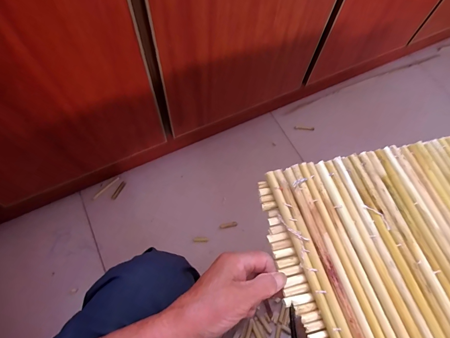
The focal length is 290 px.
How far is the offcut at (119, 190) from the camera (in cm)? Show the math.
Endpoints: (124, 181), (112, 199)
Real span ~ 6.1 cm
Apparent span = sqrt((124 - 112)**2 + (199 - 181)**2) = 22 px
Distance = focal length * real span / apparent span = 290 * 6.1 / 22 = 80.4 cm
